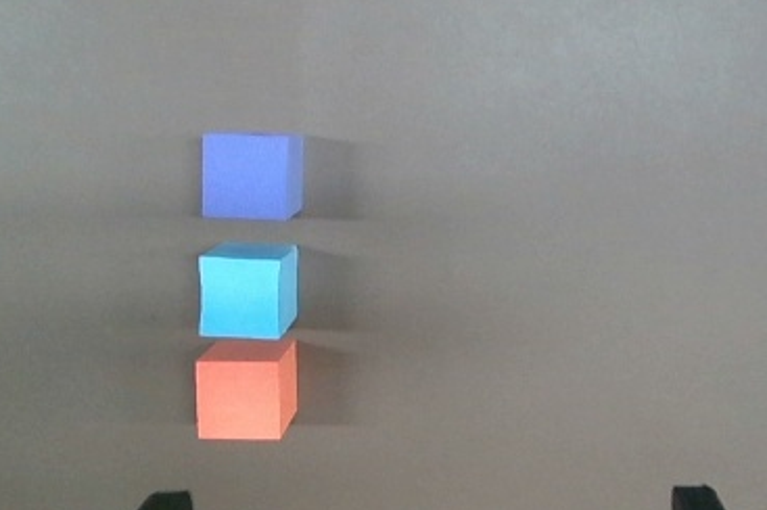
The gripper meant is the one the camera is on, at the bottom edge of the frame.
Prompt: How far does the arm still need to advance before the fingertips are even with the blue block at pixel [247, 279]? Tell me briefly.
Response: 41.5 cm in the pointing direction.

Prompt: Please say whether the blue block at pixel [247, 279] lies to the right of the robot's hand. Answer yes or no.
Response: no

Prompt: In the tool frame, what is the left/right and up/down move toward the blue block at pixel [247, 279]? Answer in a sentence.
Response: The gripper should go 15.7 cm to the left and 3.9 cm down.

